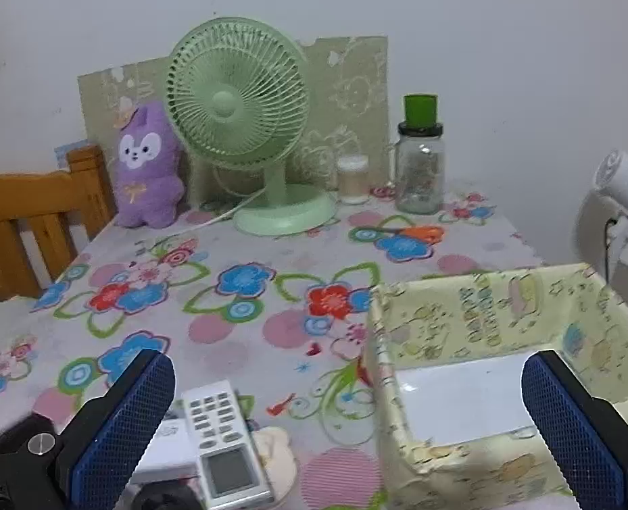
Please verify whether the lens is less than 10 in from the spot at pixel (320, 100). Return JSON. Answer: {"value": false}
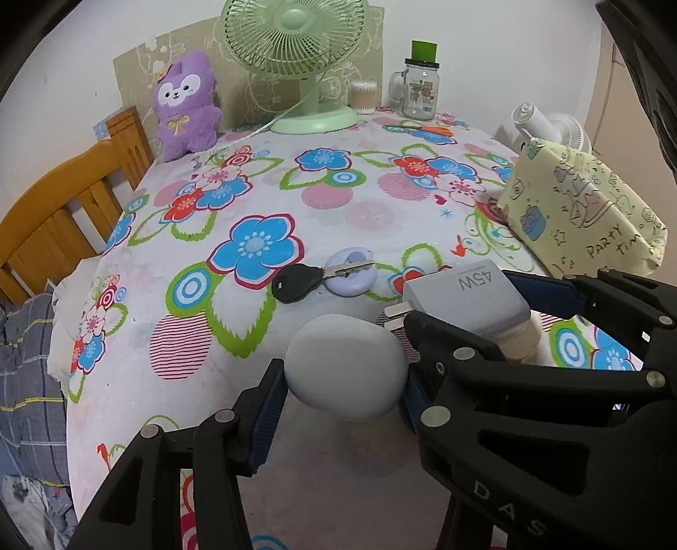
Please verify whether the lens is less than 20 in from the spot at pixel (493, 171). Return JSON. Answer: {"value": true}
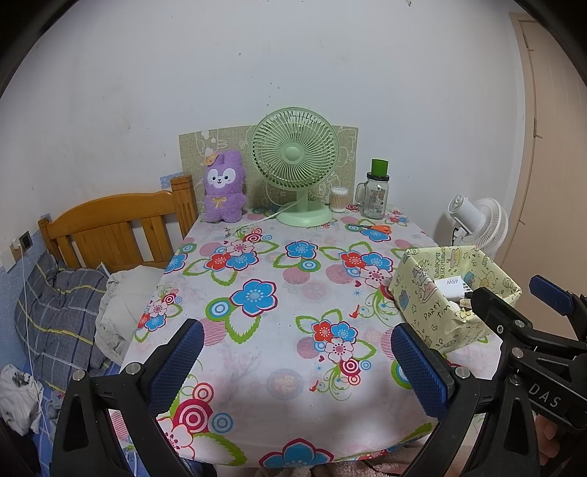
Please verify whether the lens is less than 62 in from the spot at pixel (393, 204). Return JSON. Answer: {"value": true}
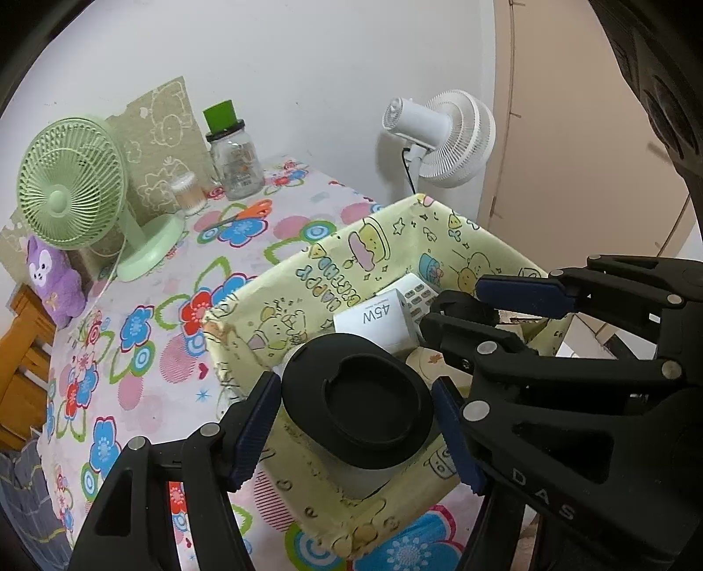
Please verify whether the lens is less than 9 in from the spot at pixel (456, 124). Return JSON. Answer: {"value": false}
